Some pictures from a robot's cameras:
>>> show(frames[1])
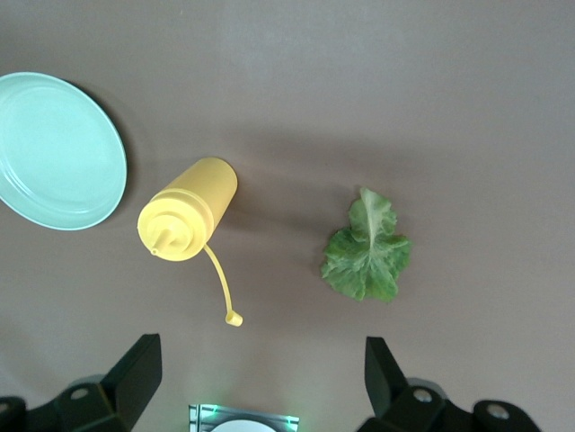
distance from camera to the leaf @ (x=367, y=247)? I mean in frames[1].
0.463m
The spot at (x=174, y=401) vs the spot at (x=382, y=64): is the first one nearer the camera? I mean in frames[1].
no
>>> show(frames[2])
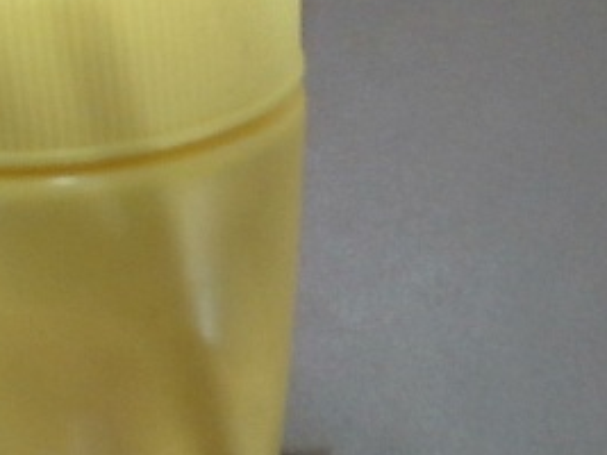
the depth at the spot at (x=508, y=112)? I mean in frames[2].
0.302m
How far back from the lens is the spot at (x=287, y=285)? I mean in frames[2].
0.192m
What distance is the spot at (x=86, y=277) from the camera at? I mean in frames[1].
0.528m
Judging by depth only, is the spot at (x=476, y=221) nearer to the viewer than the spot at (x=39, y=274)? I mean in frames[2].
no
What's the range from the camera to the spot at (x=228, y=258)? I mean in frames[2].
0.097m
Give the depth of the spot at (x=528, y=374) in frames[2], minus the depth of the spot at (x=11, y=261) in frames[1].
-0.219m
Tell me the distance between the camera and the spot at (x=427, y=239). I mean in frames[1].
0.470m
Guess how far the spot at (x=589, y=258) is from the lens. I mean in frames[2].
0.309m
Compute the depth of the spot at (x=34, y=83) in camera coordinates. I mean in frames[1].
0.411m
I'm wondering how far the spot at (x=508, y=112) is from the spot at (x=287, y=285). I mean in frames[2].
0.141m
